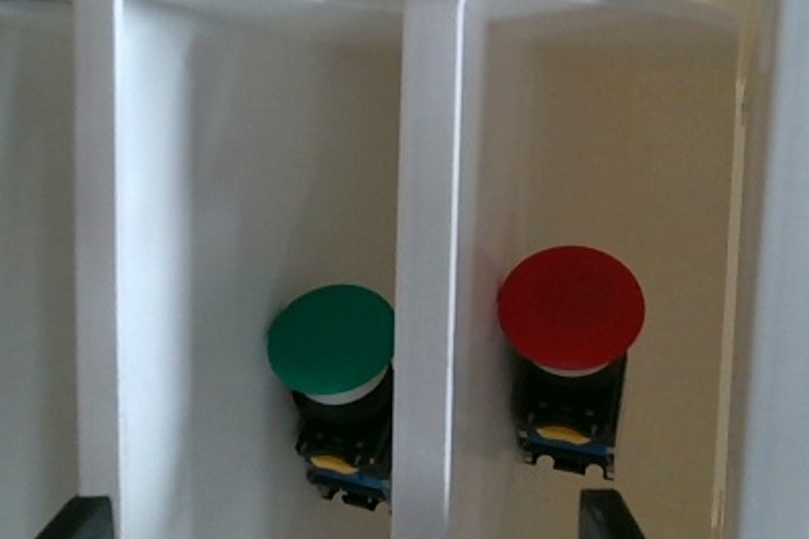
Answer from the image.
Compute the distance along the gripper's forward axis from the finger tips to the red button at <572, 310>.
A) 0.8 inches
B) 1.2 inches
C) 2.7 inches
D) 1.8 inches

D

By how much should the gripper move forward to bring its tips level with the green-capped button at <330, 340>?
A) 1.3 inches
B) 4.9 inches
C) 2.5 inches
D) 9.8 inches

C

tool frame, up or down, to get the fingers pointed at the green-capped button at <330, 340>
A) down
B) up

B

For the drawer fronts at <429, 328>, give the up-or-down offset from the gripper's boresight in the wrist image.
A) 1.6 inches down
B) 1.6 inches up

B

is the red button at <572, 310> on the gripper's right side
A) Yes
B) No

A

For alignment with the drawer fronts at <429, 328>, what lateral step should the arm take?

0.6 inches right

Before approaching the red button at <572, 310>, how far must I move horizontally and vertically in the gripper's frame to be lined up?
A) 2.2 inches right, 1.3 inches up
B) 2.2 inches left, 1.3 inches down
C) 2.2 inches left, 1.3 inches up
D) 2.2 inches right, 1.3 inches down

A

